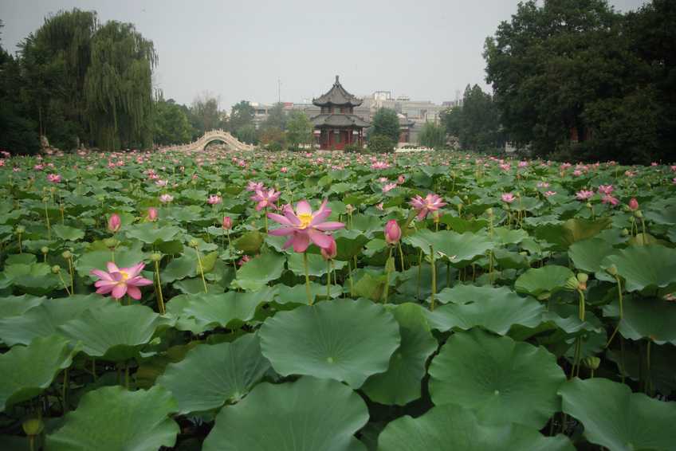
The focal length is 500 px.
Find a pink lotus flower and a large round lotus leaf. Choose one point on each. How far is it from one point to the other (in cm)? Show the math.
Pink lotus flower: pixel (304, 225), depth: about 162.2 cm
Large round lotus leaf: pixel (332, 340), depth: about 161.1 cm
Difference in the image plane: about 38.1 cm
Depth difference = 162.2 - 161.1 = 1.1 cm
Distance = sqrt(difference in the image plane^2 + depth difference^2) = sqrt(38.1^2 + 1.1^2) = 38.1 cm
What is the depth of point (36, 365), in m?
1.589
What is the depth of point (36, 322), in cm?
164.9
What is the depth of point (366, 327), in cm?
161.2
